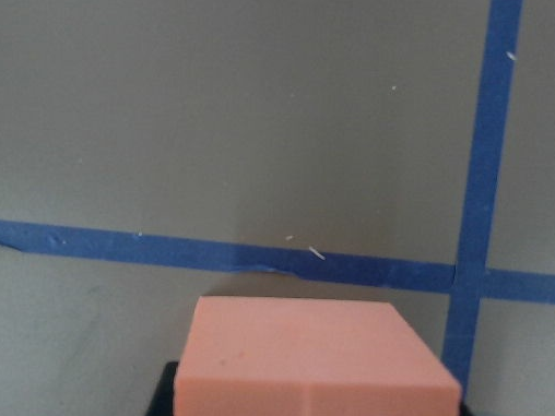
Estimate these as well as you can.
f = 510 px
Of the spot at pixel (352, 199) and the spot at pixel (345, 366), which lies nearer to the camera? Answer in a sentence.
Of the spot at pixel (352, 199) and the spot at pixel (345, 366), the one in front from the camera's view is the spot at pixel (345, 366).
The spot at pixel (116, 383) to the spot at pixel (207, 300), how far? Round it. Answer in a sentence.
Between the spot at pixel (116, 383) and the spot at pixel (207, 300), the distance is 5 cm.
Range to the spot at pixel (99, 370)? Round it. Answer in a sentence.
In this image, the depth of the spot at pixel (99, 370) is roughly 17 cm.
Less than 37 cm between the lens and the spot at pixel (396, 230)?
yes
